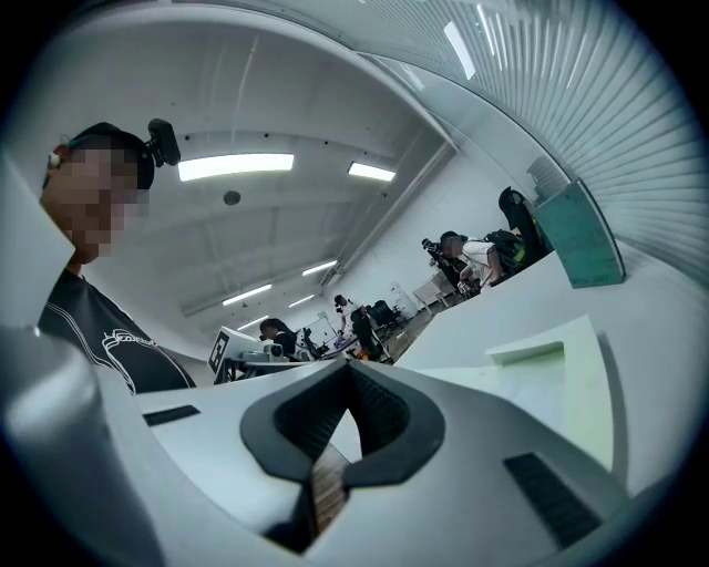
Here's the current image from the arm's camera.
1. Is the spot at pixel [365, 342] nearer the camera than the spot at pixel [228, 290], or is it the reverse? Reply in plain English.
The spot at pixel [365, 342] is nearer.
2. Is the spot at pixel [223, 232] nearer the camera than the spot at pixel [325, 219], or is it the reverse? Reply in plain English.
The spot at pixel [223, 232] is nearer.
3. Is the spot at pixel [434, 193] nearer the camera than the spot at pixel [357, 156], or is it the reverse? Reply in plain English.
The spot at pixel [357, 156] is nearer.
4. How far does the spot at pixel [398, 347] lie from the point of view of this shot (centimeters)? No need to be exact. Reply in plain English.
353 cm from the camera.
5. Distance from the spot at pixel [228, 290] to the spot at pixel [398, 347] (centimeters)? No need to be exact. Reply in plain English.
The distance is about 514 cm.
6. So how far is the spot at pixel [357, 156] from the spot at pixel [223, 232] (centimeters)? No need to be exact. Reply in plain English.
It's about 332 cm.
